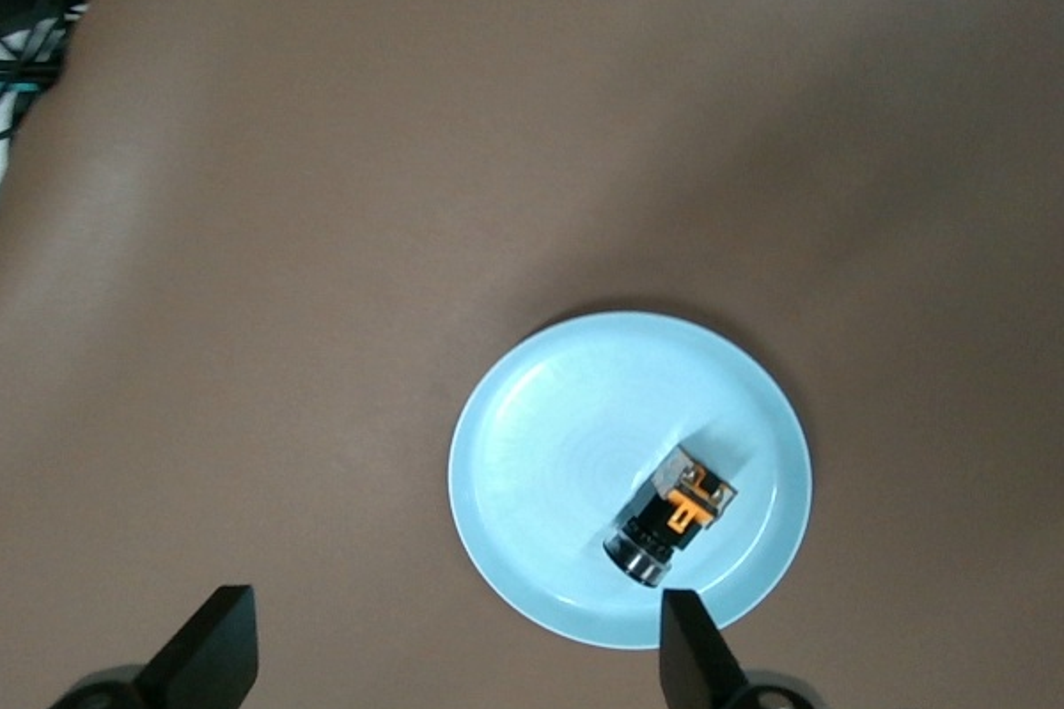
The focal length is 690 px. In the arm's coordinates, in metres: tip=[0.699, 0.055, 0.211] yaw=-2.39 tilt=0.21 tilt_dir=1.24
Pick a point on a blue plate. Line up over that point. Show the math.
Blue plate: at (577, 413)
Going straight down, the gripper lands at: (554, 414)
Offset right in the image: about 0.012 m
Offset up in the image: about 0.000 m
Image right, in the arm's axes = (cos(yaw), sin(yaw)) = (cos(-2.39), sin(-2.39)) = (-0.731, -0.683)
Image up, in the arm's axes = (-sin(yaw), cos(yaw)) = (0.683, -0.731)
Move = offset right * image right + offset up * image up = 0.012 * (-0.731, -0.683) + 0.000 * (0.683, -0.731) = (-0.009, -0.008) m
New position = tip + move = (0.699, 0.055) + (-0.009, -0.008) = (0.690, 0.047) m
Length of the move = sqrt((-0.009)^2 + (-0.008)^2) = 0.012 m
Lined up already (within 0.02 m)? 0.012 < 0.02, so yes
